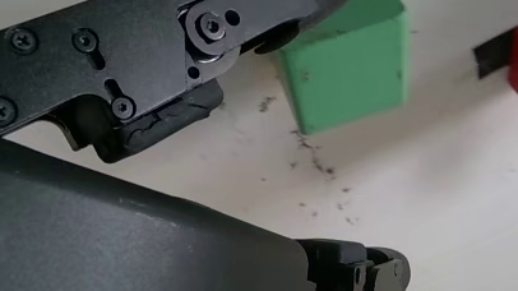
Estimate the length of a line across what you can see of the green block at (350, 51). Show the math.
Actual size ≈ 4.5 cm
Edge pixels: (283, 74), (407, 33)
Size in pixels = sqrt((407 - 283)^2 + (74 - 33)^2) = 131 px
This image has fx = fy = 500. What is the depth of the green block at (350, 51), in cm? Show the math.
Distance from the camera = focal length * actual size / size in pixels = 500 * 4.5 / 131 = 17.2 cm
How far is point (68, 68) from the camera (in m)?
0.078
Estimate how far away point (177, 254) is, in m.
0.068
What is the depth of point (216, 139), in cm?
26.1
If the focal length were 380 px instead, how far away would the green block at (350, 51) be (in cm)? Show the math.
Distance from the camera = focal length * actual size / size in pixels = 380 * 4.5 / 131 = 13.1 cm
